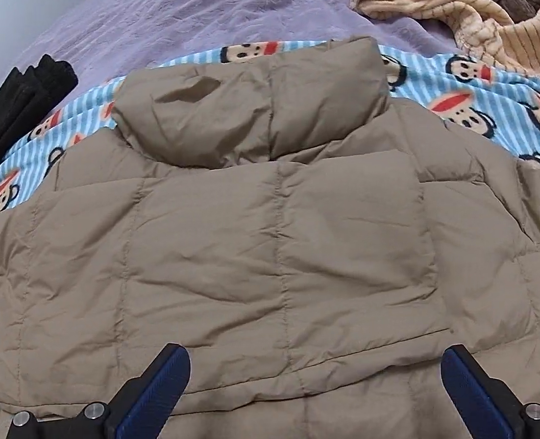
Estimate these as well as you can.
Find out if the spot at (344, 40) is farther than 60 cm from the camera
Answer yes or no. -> No
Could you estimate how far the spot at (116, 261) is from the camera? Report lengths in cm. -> 17.7 cm
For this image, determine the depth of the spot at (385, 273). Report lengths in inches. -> 6.5 in
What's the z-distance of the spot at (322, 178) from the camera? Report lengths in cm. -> 19.6 cm
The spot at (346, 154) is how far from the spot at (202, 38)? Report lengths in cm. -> 32.4 cm
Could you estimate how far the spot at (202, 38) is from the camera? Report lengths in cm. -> 38.9 cm
